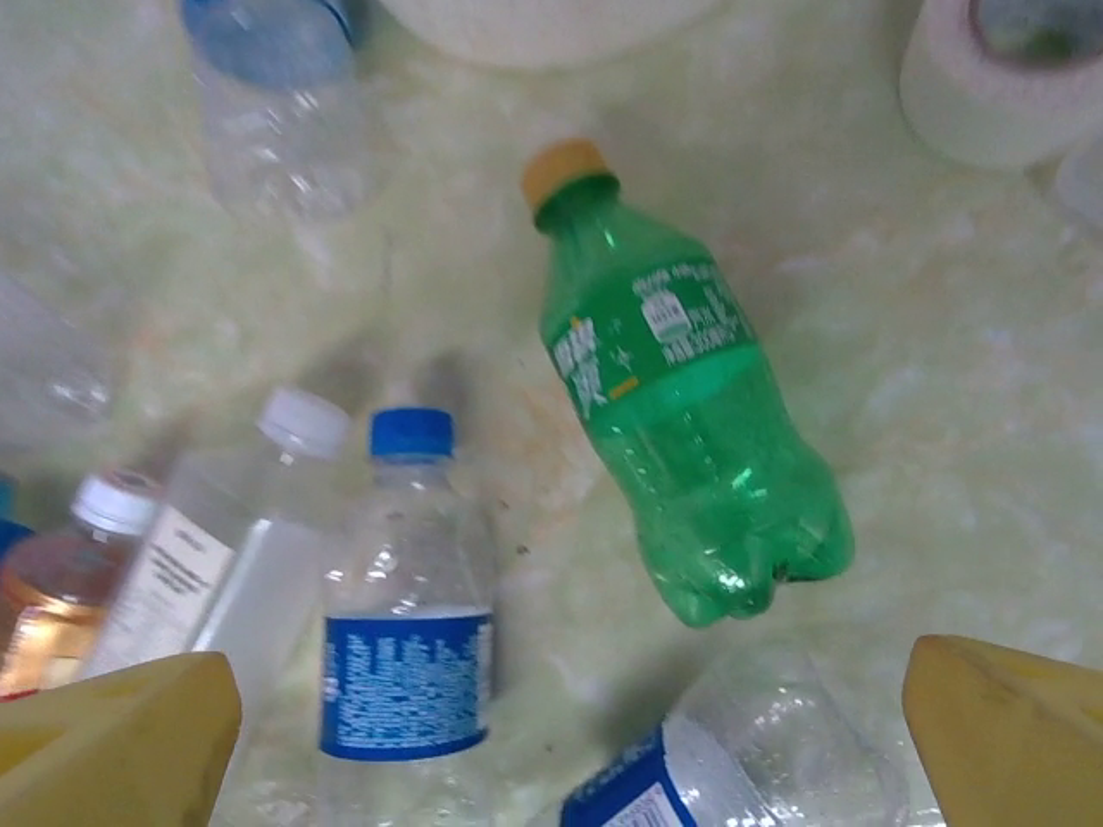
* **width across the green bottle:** 2.2 inches.
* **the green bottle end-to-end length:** 6.2 inches.
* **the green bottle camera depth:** 7.3 inches.
